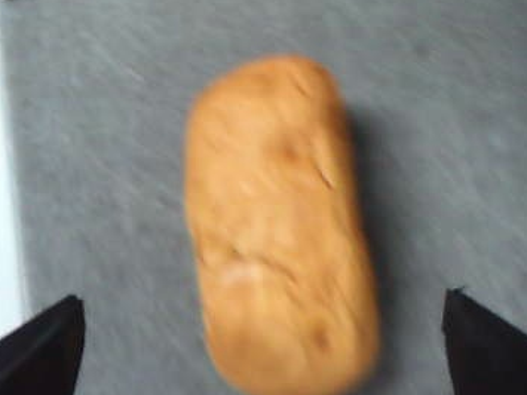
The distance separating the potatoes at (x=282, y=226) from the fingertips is 0.05m.
